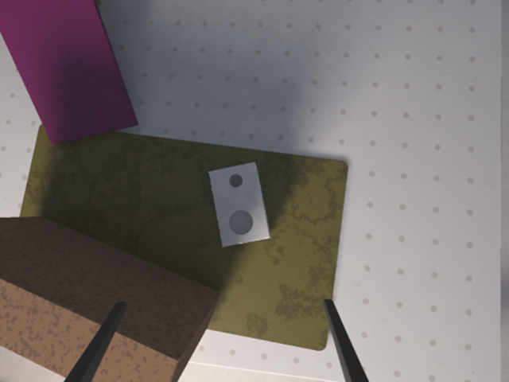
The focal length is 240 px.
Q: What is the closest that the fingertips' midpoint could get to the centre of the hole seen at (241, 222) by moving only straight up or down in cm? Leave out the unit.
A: 3.5
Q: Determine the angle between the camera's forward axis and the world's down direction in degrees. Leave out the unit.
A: 6
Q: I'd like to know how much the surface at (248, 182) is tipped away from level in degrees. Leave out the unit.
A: 0
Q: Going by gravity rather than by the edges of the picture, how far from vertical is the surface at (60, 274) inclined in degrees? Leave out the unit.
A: 0
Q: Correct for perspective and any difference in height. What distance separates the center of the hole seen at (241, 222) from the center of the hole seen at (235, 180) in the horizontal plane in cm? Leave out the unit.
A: 4.1
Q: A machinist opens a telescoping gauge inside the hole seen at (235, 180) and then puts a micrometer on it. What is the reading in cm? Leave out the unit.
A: 1.3
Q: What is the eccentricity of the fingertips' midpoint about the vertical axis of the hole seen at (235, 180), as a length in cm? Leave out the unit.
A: 7.6
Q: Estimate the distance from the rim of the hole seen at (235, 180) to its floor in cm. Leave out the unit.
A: 1.4
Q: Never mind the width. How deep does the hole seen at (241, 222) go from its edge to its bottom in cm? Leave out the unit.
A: 1.2
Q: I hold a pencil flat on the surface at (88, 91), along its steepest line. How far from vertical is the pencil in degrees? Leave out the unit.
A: 68
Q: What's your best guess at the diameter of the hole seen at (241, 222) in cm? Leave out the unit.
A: 2.3
